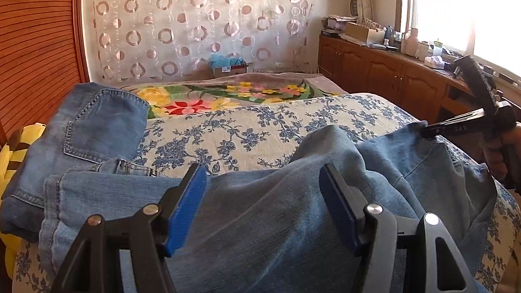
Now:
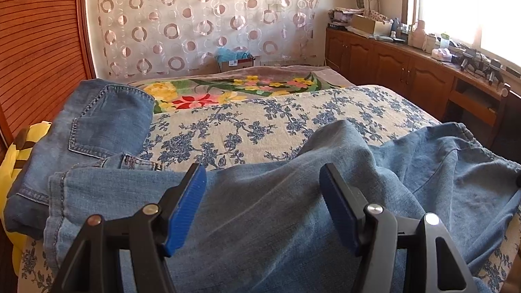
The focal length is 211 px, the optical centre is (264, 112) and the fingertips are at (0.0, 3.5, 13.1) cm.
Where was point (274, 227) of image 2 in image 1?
[266, 233]
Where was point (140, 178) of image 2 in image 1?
[135, 183]
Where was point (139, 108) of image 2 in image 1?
[134, 113]
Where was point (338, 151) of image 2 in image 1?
[328, 155]
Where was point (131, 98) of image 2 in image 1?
[126, 103]
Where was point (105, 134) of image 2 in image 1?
[100, 138]
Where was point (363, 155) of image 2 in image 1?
[353, 158]
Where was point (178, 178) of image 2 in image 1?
[173, 183]
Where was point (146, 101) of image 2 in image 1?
[141, 107]
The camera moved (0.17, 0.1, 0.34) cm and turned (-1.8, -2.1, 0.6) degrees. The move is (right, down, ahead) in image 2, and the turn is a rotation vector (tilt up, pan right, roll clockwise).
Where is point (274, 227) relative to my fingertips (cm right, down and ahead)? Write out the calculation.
Same point in image 1: (266, 233)
Lens distortion: too large to triangulate
Estimated depth ≈ 10.2 cm
Right of the camera ≈ 0.6 cm
Down from the camera ≈ 6.3 cm
From the fingertips = (right, down, depth) − fingertips = (0.6, 6.3, 10.2) − (0.0, 3.5, 13.1) = (0.6, 2.8, -2.9) cm
Would the fingertips close on that exact spot? no
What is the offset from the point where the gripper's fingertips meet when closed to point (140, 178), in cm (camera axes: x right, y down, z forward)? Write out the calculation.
Same point in image 1: (135, 183)
Lens distortion: too large to triangulate
Estimated depth ≈ 13.6 cm
Right of the camera ≈ -9.5 cm
Down from the camera ≈ 5.1 cm
From the fingertips = (right, down, depth) − fingertips = (-9.5, 5.1, 13.6) − (0.0, 3.5, 13.1) = (-9.5, 1.6, 0.5) cm
Would the fingertips close on that exact spot? no
